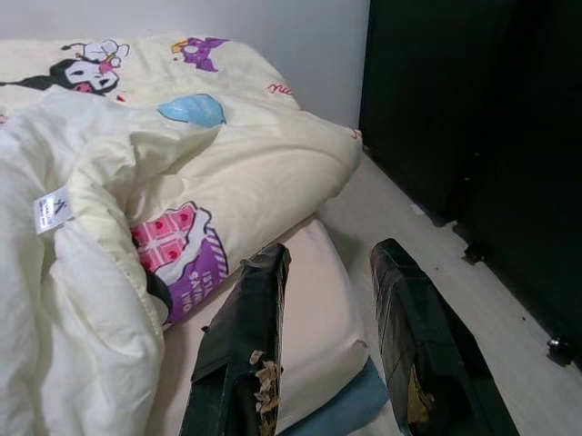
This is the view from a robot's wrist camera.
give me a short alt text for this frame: Two dark gripper fingers in front of a bed with cartoon-print bedding, next to a wall and a pale floor.
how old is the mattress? Can't tell the mattress's age from a photo.
From the viewpoint of this shot, is the point at column 412, row 226 under 58 cm away? (yes/no) no
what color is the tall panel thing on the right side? It's black.
